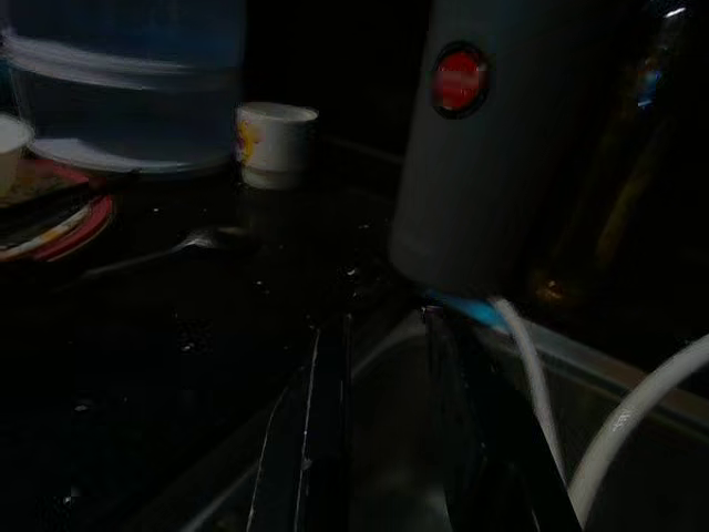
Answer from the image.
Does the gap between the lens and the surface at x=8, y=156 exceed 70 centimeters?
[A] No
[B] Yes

[A]

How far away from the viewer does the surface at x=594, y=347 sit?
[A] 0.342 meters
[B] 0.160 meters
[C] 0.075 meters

[A]

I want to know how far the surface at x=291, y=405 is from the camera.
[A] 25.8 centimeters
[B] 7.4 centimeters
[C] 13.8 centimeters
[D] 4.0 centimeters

[B]

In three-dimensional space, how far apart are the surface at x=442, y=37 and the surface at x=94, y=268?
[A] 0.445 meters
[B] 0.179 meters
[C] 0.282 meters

[C]

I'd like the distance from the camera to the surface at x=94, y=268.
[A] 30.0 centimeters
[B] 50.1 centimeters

[A]

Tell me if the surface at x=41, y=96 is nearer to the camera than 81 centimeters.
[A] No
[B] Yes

[B]

